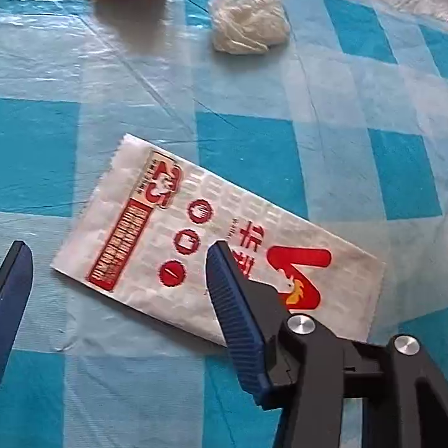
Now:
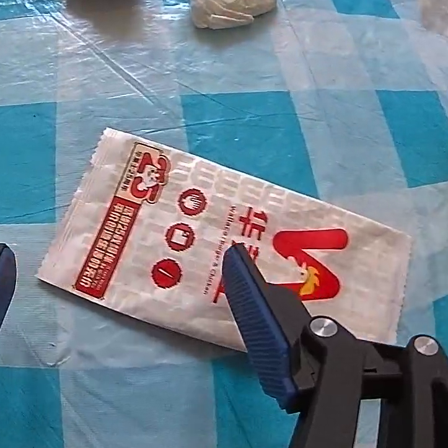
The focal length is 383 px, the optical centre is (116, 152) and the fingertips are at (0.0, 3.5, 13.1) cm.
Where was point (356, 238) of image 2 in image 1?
[338, 259]
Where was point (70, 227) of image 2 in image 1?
[86, 223]
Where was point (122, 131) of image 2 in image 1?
[141, 138]
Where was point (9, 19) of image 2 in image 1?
[38, 15]
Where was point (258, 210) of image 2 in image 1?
[257, 225]
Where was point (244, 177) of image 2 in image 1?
[246, 194]
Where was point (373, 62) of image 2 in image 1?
[369, 103]
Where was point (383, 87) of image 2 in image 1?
[375, 126]
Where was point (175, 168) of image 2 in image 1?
[186, 179]
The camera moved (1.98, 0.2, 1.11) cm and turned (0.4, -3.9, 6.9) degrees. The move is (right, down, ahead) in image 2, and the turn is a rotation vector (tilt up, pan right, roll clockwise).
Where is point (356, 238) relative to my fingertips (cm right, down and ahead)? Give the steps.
Same point in image 1: (338, 259)
Lens distortion: too large to triangulate
Depth by eye ≈ 13.5 cm
Right of the camera ≈ 10.1 cm
Down from the camera ≈ 3.6 cm
From the fingertips = (right, down, depth) - fingertips = (10.1, 3.6, 13.5) - (0.0, 3.5, 13.1) = (10.1, 0.1, 0.4) cm
Between the fingers? no
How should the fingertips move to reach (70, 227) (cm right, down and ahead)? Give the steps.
Same point in image 1: (86, 223)
Lens distortion: small
Without the rotation = (86, 223) rotated by (-0.4, 3.9, -6.9) degrees = (121, 227)
Parallax in x = 121 - 70 = 51 px
Pixels from centre = 121 - 116 = 5 px
Depth = (focal length · move right - pixels from centre · move ahead) / parallax = (383 · 1.98 - 5 · 1.11) / 51 = (758.34 - 5.55) / 51 = 752.79 / 51 = 14.8 cm
Right of the camera = (x - centre x) · depth / focal length = (70 - 116) · 14.8 / 383 = -1.8 cm
Down from the camera = (y - centre y) · depth / focal length = (227 - 152) · 14.8 / 383 = 2.9 cm
From the fingertips = (right, down, depth) - fingertips = (-1.8, 2.9, 14.8) - (0.0, 3.5, 13.1) = (-1.8, -0.6, 1.7) cm
Between the fingers? no
